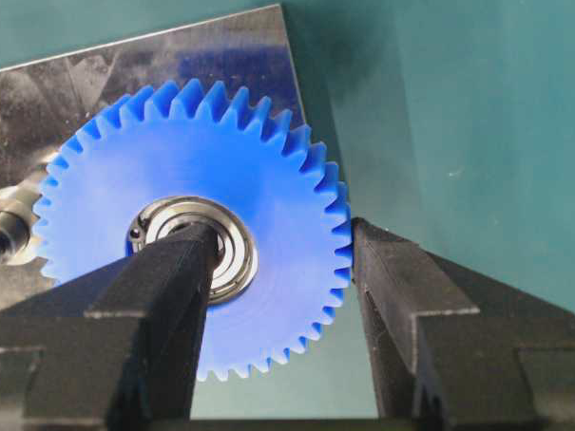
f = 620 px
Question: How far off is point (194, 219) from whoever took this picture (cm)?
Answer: 15.2 centimetres

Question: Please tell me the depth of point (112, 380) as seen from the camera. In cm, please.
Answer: 8.0 centimetres

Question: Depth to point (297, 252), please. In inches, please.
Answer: 6.0 inches

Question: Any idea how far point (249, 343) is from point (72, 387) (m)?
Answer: 0.092 metres

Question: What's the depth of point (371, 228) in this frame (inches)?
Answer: 5.6 inches

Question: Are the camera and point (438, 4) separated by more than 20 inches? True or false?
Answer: false

